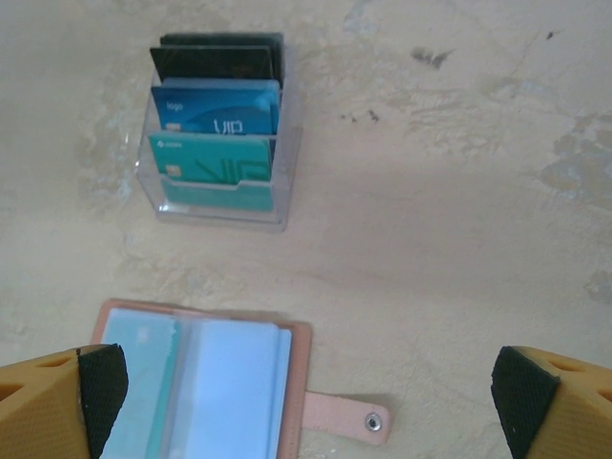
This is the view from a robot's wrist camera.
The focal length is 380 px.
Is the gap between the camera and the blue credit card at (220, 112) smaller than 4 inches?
no
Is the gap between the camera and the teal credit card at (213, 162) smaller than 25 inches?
yes
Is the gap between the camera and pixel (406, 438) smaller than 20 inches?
yes
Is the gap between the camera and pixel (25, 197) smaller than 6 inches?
no
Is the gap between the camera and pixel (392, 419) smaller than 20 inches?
yes
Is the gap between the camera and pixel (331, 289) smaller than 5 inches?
no
